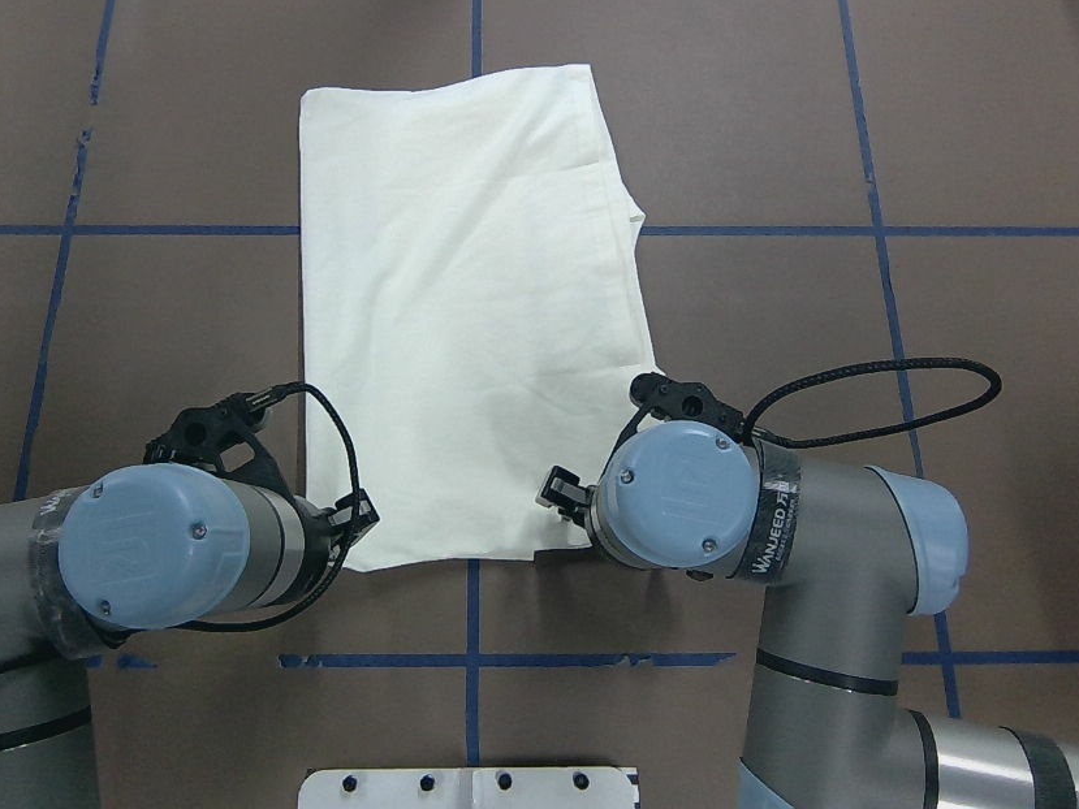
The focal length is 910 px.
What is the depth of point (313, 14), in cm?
98.9
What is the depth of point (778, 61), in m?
0.98
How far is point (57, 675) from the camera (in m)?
0.45
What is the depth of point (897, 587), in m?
0.48
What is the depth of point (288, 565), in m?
0.53
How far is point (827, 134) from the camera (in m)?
0.94
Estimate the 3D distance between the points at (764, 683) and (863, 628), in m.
0.06
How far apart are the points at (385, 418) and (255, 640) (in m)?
0.21
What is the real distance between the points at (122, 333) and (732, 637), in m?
0.61
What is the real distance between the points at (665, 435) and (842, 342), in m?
0.45
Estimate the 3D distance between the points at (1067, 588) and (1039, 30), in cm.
59.8
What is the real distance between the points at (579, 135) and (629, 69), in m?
0.11
